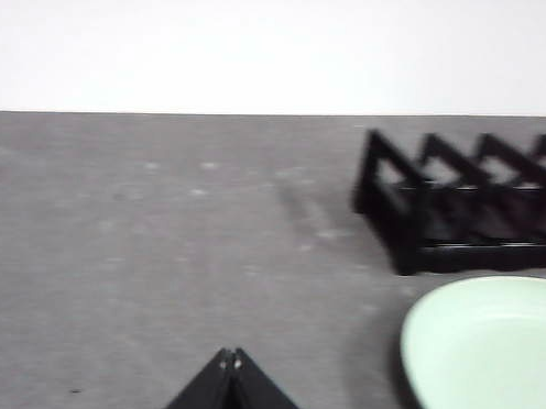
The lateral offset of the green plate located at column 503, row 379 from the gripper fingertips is 15.9 centimetres right.
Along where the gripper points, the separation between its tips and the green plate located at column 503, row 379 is 13.5 centimetres.
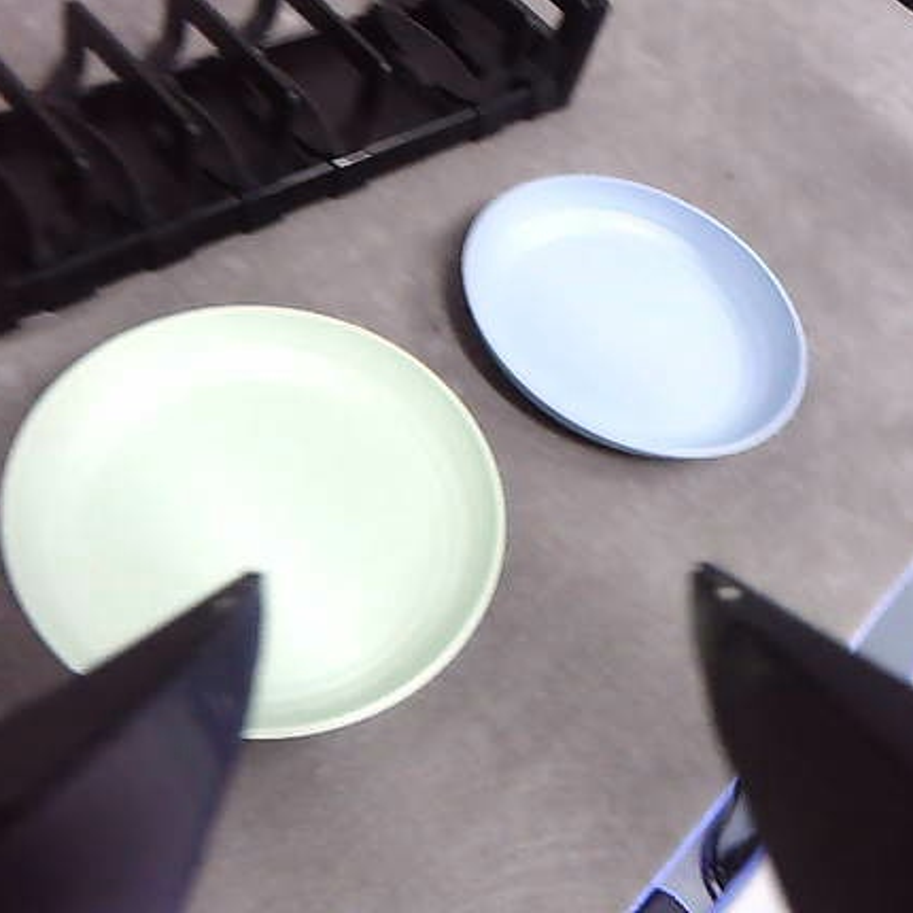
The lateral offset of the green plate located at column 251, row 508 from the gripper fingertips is 9.8 centimetres left.
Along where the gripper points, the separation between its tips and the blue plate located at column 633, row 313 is 41.9 centimetres.
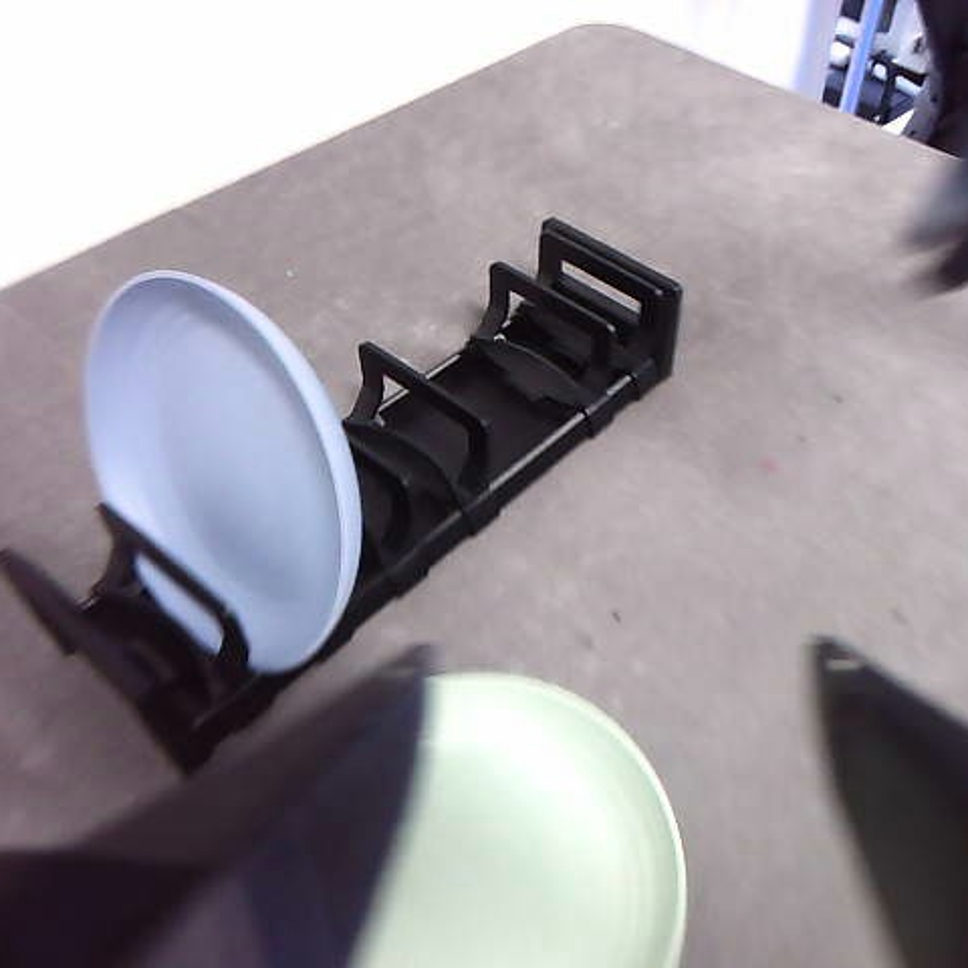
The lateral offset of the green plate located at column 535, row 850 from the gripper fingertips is 4.1 centimetres left.
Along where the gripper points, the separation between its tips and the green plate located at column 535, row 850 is 23.0 centimetres.
